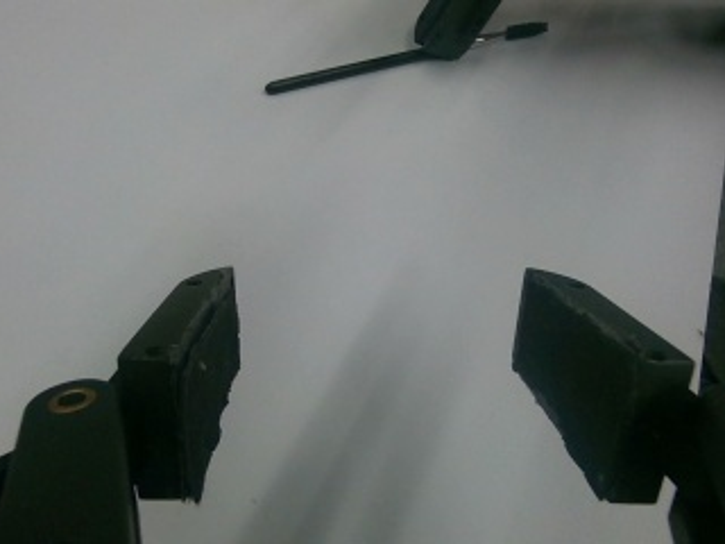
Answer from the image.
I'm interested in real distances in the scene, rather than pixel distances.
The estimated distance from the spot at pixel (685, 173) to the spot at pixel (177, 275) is 9.4in.
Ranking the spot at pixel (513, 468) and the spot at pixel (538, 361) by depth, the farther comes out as the spot at pixel (513, 468).
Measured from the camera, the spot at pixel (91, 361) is 6.5in away.
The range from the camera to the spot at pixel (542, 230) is 8.5in.
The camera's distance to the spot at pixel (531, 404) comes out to 7.0in.
